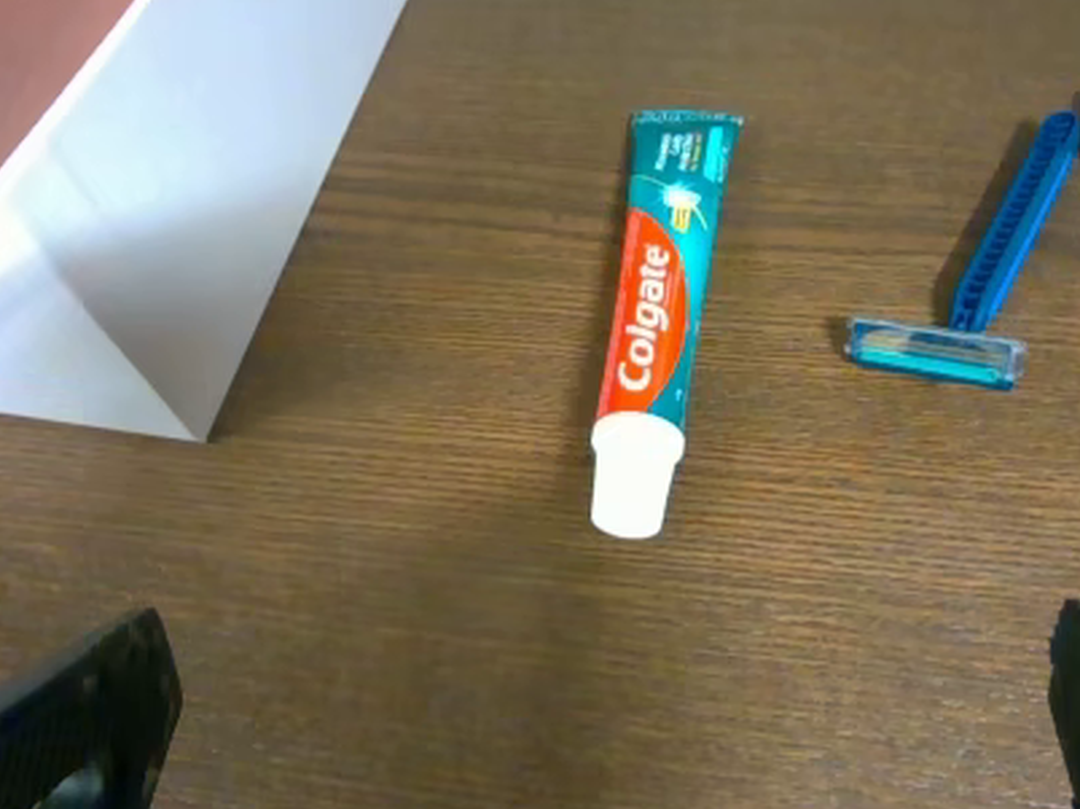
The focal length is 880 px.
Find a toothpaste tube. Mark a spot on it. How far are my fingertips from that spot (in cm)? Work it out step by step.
Where the fingertips would meet: pixel (589, 658), depth ≈ 9.5 cm
Toothpaste tube: pixel (686, 141), depth ≈ 25.8 cm
Ahead = object depth - fingertip depth = 25.8 - 9.5 = 16.3 cm
Right of the fingertips ≈ 2.8 cm
Down from the fingertips ≈ -9.3 cm
Distance = √(ahead² + right² + down²) = √(16.3² + 2.8² + (-9.3)²) = 19.0 cm
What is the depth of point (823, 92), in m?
0.290
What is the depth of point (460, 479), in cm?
21.4
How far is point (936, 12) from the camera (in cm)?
31.4
